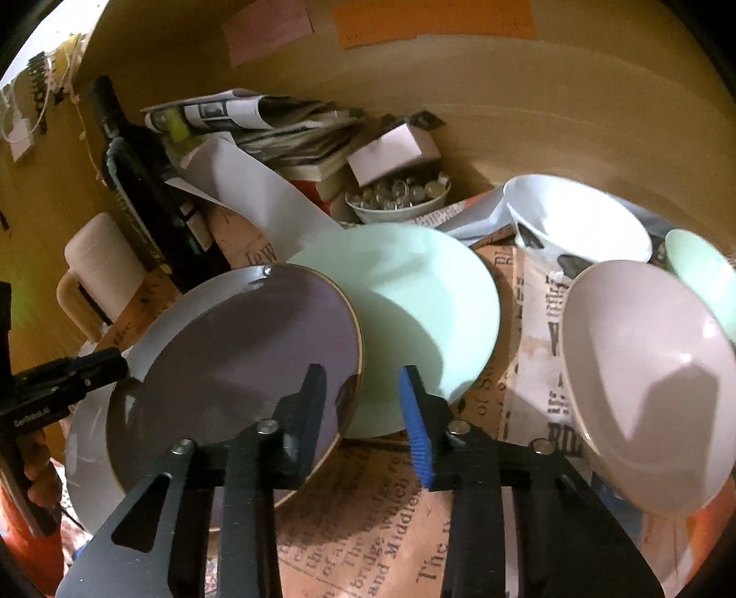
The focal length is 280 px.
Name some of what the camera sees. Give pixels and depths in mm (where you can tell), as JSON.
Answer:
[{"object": "white bowl", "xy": [575, 221], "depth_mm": 212}, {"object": "mint plate", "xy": [414, 313], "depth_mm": 199}, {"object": "dark purple plate", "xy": [230, 377], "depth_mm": 160}, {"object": "pink bowl", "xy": [644, 382]}, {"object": "mint bowl", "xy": [704, 276]}]

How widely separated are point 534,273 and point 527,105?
0.547ft

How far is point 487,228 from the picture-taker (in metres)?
0.234

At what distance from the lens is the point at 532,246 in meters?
0.178

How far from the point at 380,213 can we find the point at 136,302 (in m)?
0.299

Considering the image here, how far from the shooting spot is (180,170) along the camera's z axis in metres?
0.213

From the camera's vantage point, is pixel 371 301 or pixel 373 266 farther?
pixel 373 266

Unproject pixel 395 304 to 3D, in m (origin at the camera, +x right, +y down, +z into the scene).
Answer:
(0.027, 0.000, 0.209)

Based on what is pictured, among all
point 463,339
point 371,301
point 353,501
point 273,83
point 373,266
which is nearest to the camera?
point 353,501

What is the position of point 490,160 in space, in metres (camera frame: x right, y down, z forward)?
(0.140, -0.153, 0.250)

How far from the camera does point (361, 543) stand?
0.103m

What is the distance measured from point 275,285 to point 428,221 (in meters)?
0.142

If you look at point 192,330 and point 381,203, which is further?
point 381,203

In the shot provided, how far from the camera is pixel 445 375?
15.7 centimetres

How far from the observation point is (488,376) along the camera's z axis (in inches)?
6.12

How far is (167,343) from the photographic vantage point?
18.4 cm

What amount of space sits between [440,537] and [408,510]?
0.074 feet

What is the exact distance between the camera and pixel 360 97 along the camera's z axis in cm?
26.1
